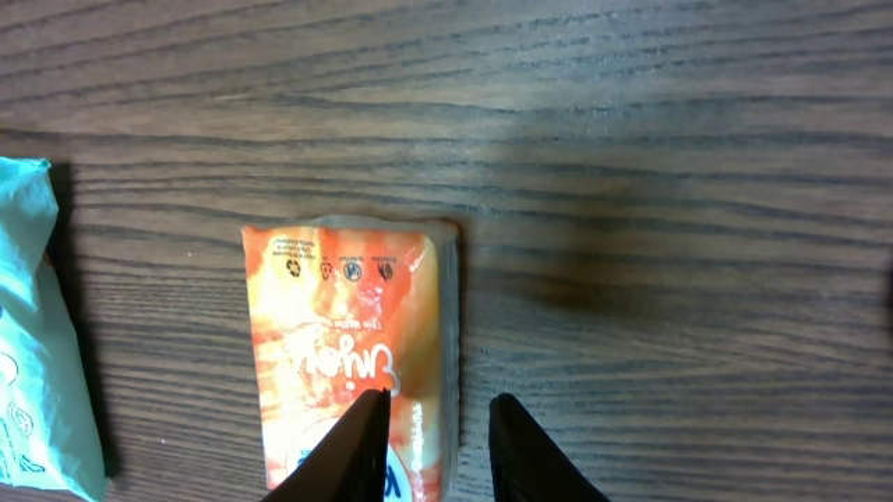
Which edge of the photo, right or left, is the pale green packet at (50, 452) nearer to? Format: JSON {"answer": "left"}
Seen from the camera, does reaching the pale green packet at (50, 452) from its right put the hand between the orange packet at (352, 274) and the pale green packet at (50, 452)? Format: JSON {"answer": "yes"}
